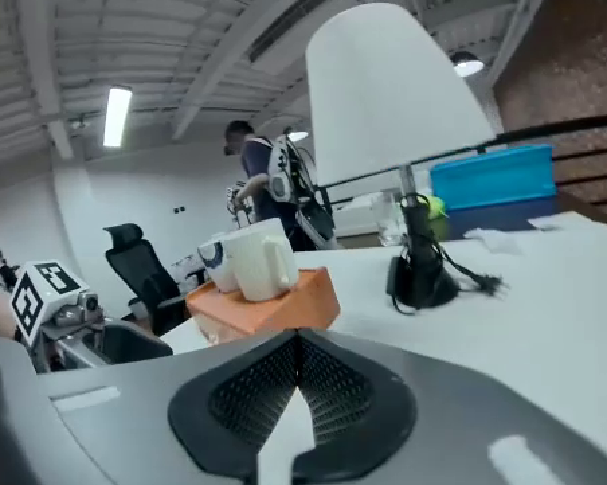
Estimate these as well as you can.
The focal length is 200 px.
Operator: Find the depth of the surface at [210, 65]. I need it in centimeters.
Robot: 191.1 centimeters.
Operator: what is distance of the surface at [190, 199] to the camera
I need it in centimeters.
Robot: 355.3 centimeters.
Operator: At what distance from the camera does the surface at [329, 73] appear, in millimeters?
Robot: 168 millimeters.
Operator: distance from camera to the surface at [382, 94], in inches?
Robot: 5.4 inches.
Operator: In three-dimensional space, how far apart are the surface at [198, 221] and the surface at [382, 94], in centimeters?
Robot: 411.1 centimeters.
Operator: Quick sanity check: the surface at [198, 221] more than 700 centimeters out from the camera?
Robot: No.
